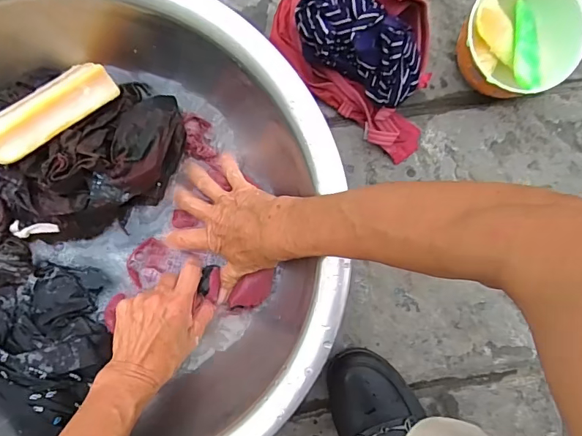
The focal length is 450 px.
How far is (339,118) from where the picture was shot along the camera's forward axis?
1.615ft

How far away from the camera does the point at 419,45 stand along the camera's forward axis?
45.6 cm

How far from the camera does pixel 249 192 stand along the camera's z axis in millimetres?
423

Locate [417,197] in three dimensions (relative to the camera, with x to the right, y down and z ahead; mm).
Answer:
(75, -12, 271)

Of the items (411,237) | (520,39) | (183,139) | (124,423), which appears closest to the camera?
(411,237)

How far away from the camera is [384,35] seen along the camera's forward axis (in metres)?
0.418

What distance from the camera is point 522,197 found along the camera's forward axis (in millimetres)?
237

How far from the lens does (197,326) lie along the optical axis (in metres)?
0.418

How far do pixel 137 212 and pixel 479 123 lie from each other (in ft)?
1.241

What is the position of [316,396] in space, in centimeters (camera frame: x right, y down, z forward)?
(2.8, 19.7, 48.1)

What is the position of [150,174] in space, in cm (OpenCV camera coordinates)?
(-12.3, -3.7, 38.9)

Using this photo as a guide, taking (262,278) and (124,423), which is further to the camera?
(262,278)

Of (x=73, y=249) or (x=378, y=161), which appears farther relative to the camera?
(x=378, y=161)

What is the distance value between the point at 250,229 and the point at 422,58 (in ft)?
0.806

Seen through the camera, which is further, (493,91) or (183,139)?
(493,91)

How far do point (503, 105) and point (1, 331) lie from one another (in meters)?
0.562

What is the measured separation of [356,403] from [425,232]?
0.260 metres

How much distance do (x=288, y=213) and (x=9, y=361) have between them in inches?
11.10

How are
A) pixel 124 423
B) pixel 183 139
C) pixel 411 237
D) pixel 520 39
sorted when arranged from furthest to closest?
pixel 520 39
pixel 183 139
pixel 124 423
pixel 411 237

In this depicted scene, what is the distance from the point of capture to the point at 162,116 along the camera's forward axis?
0.391m

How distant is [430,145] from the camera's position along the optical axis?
50.1 cm

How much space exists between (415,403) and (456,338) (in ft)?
0.295

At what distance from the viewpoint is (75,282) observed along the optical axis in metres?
0.420
